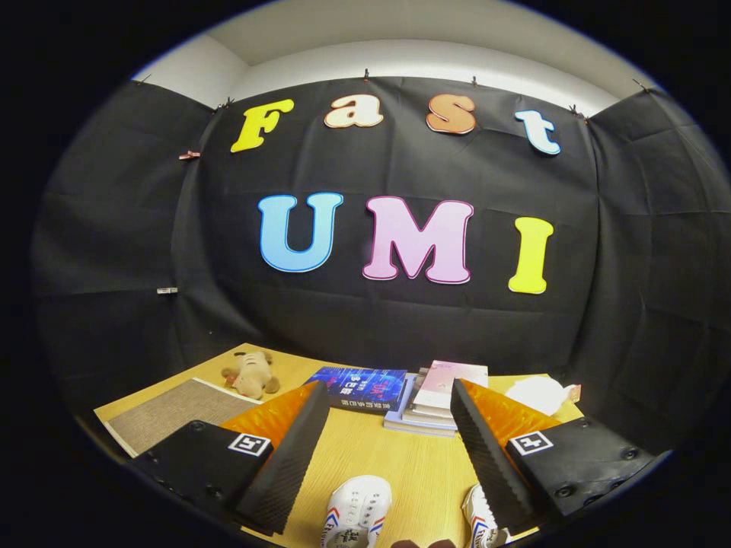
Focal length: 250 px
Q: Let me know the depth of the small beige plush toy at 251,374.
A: The small beige plush toy at 251,374 sits about 58.1 centimetres away.
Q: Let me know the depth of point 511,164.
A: Point 511,164 sits about 72.9 centimetres away.
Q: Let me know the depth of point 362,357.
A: Point 362,357 sits about 88.1 centimetres away.
